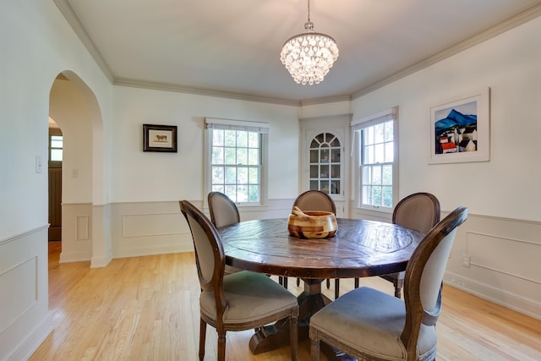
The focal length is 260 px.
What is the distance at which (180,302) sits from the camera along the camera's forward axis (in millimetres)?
2420

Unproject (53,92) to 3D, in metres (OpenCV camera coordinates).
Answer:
(-2.90, -1.18, 3.47)

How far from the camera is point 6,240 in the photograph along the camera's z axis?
4.83 feet

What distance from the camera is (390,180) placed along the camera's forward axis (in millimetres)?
3676

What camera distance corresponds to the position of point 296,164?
4723 mm

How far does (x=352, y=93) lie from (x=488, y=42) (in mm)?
1937

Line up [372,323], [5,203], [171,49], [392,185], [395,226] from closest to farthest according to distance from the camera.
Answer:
[372,323] → [5,203] → [395,226] → [171,49] → [392,185]

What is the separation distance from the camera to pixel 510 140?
2.33m

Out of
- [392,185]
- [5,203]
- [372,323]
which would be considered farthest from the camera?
[392,185]

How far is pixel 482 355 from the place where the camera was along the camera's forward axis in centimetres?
166

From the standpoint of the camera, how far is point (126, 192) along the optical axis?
12.3 ft

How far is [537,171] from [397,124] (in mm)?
1568

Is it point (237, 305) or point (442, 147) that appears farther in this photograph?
point (442, 147)

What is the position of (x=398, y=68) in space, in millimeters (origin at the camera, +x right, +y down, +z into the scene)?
(1638, -1427, 3320)

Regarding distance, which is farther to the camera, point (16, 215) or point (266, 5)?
point (266, 5)

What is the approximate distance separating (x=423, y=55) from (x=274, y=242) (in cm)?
284

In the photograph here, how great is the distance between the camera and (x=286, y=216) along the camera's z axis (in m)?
4.70

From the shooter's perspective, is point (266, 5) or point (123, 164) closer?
point (266, 5)

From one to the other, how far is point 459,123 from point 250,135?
9.56ft

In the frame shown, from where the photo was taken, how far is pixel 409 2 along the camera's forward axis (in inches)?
81.4

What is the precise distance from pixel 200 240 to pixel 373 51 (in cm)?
278

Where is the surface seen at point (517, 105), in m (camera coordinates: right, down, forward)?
(2.17, -0.66, 2.28)

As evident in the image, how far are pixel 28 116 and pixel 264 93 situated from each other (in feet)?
10.4
